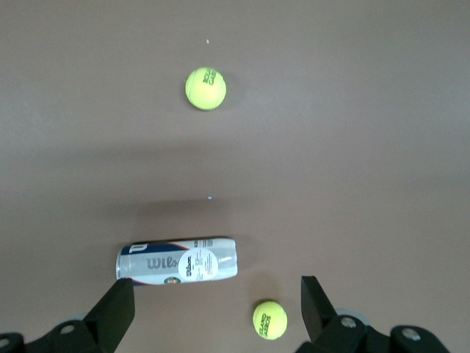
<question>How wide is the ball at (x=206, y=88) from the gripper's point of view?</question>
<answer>approximately 2.6 inches</answer>
